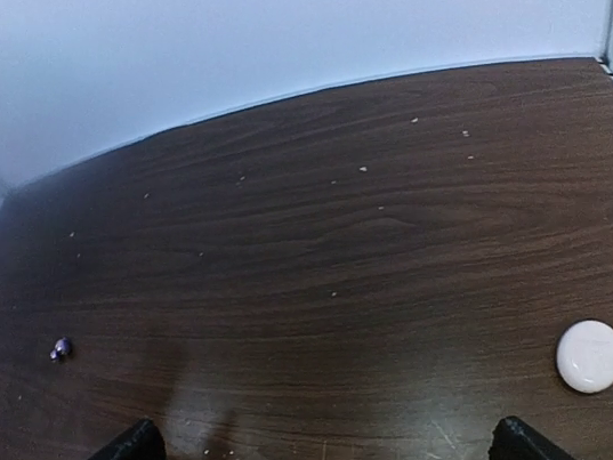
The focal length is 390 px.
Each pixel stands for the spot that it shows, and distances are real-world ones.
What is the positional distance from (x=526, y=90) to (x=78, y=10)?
0.59 m

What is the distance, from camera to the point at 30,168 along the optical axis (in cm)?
67.3

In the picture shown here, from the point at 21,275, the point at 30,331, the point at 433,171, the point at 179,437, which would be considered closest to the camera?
the point at 179,437

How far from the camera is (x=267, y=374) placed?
282 millimetres

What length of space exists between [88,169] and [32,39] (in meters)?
0.24

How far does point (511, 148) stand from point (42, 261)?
0.62 m

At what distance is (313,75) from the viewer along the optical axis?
0.50 metres

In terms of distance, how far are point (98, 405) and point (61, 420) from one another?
0.199 ft

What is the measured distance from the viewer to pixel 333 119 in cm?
43.9

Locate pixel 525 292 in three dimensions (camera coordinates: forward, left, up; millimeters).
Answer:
(252, -162, -46)

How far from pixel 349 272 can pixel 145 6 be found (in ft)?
1.40

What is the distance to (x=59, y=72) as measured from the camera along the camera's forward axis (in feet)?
1.63

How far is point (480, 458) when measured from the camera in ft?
0.65

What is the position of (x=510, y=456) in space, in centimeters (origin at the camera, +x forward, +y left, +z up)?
(7.5, -5.0, -5.6)

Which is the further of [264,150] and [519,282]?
[264,150]

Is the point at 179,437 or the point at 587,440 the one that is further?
the point at 179,437

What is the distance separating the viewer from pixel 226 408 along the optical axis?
0.28 m

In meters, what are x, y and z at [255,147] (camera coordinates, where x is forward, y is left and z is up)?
(0.454, 0.062, 0.098)

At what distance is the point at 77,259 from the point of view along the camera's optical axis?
451mm

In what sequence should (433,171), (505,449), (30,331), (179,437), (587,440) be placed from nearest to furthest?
(505,449) < (587,440) < (179,437) < (433,171) < (30,331)

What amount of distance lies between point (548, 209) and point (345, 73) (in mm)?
326

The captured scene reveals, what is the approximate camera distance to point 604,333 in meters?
0.20

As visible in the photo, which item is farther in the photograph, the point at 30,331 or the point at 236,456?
the point at 30,331
